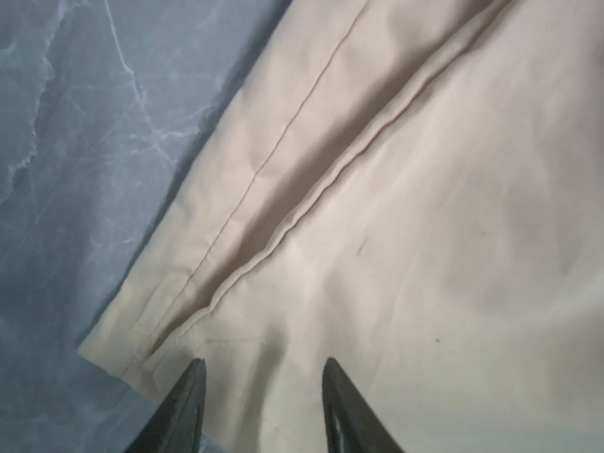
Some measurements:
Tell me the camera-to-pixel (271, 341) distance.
0.122 m
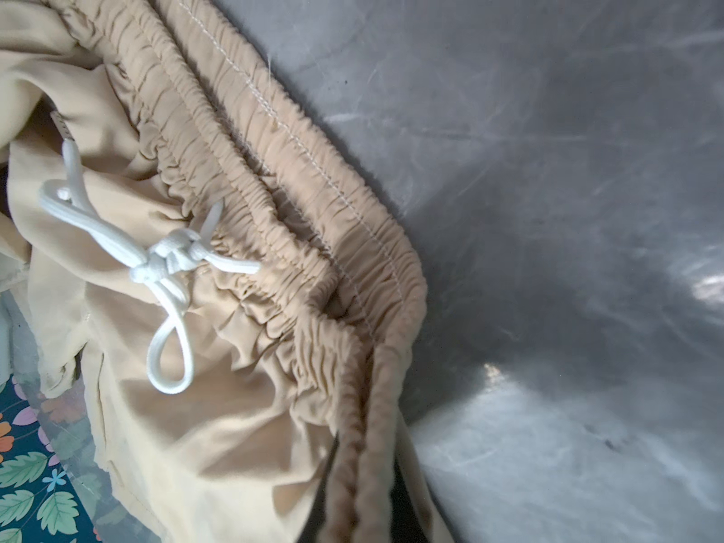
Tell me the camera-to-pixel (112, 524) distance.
0.465 m
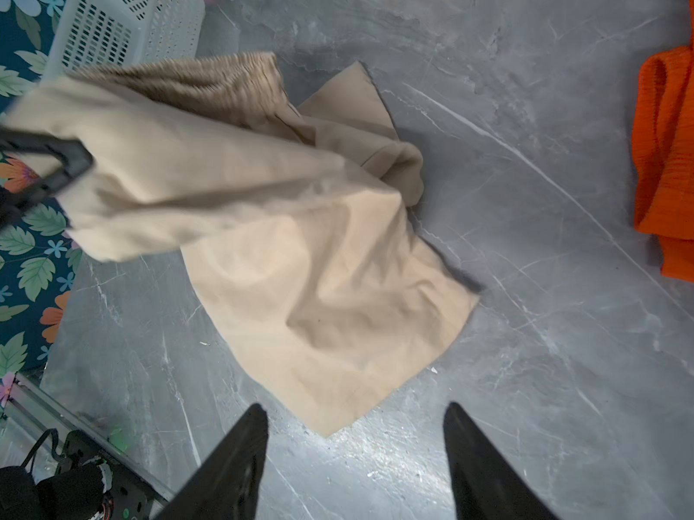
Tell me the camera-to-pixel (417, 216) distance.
0.315 m
